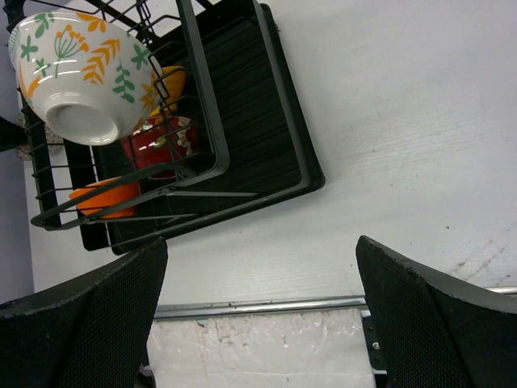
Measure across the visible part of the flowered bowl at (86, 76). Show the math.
Physical size ~ 9.7 cm
Edge pixels: (23, 95), (149, 53)
Apparent size = sqrt((149 - 23)**2 + (95 - 53)**2) = 133 px
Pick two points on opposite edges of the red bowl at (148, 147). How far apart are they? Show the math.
Physical size ~ 10.5 cm
Edge pixels: (123, 146), (198, 135)
Apparent size = sqrt((198 - 123)**2 + (146 - 135)**2) = 76 px
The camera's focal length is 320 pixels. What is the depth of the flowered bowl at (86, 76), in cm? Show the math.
Distance from the camera = focal length * physical size / apparent size = 320 * 9.7 / 133 = 23.3 cm
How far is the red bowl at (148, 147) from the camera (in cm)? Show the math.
Distance from the camera = focal length * physical size / apparent size = 320 * 10.5 / 76 = 44.2 cm
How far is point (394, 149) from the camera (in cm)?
42.8
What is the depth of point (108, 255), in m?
0.65
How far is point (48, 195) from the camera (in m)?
0.29
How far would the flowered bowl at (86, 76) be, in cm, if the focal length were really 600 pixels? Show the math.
Distance from the camera = focal length * physical size / apparent size = 600 * 9.7 / 133 = 43.8 cm
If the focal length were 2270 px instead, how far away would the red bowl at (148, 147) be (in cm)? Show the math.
Distance from the camera = focal length * physical size / apparent size = 2270 * 10.5 / 76 = 313.6 cm
